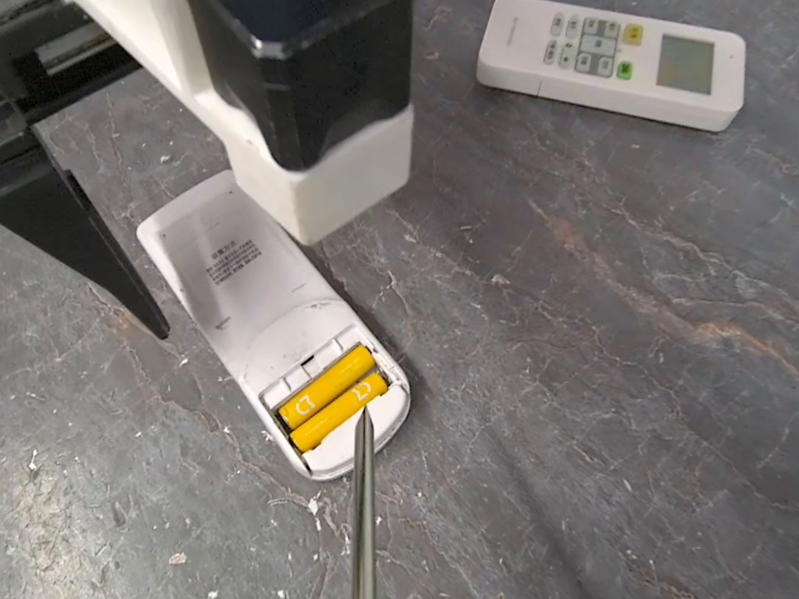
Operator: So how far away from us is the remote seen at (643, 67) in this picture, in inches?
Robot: 11.5 inches.
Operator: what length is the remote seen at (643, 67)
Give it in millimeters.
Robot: 131 millimeters.
